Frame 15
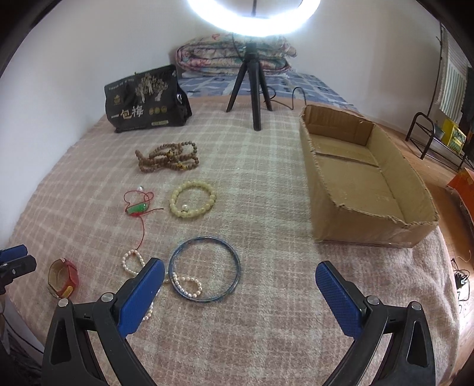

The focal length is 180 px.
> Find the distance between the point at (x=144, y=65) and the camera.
25.2 inches
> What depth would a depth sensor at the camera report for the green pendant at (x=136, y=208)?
8.4 inches
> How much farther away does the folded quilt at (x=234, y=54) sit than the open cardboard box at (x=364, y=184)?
23.3 inches
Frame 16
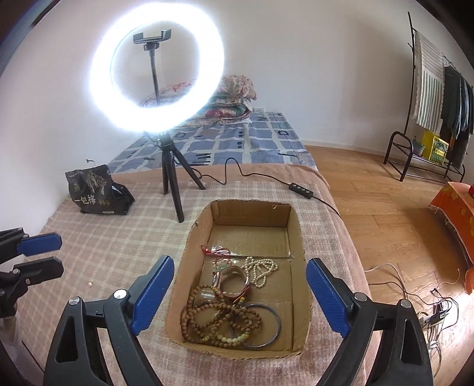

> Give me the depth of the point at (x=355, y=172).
46.9 inches
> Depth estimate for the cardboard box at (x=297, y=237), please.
11.3 inches
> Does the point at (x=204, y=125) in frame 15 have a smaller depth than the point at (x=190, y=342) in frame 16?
No
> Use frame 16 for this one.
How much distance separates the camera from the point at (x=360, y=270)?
11.4 inches
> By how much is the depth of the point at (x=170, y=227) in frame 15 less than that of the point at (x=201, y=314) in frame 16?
1.4 inches
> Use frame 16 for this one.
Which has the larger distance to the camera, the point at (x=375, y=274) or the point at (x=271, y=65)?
The point at (x=271, y=65)
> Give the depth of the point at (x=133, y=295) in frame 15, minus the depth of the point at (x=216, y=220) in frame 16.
-12.1 inches
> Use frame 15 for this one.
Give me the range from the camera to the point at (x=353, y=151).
11.2 inches
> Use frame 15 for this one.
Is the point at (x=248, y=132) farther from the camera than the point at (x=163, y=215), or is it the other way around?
The point at (x=248, y=132)
